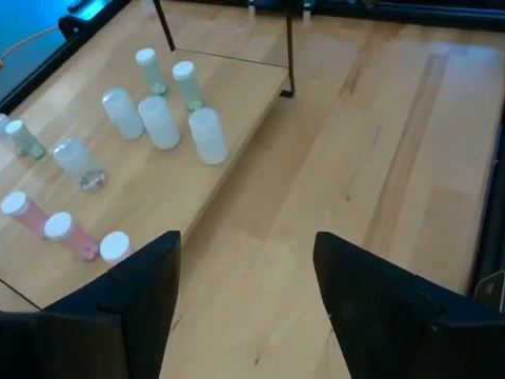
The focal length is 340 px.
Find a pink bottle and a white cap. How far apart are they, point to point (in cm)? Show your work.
Pink bottle: pixel (64, 232), depth ≈ 30.5 cm
White cap: pixel (114, 246), depth ≈ 28.6 cm
Gap in the image plane ≈ 5.1 cm
Depth gap = 30.5 - 28.6 = 1.9 cm
Straight-line distance = √(gap in the image plane² + depth gap²) = √(5.1² + 1.9²) = 5.4 cm
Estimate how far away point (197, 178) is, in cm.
38.9
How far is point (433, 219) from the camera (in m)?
0.35
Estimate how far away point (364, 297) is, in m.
0.08
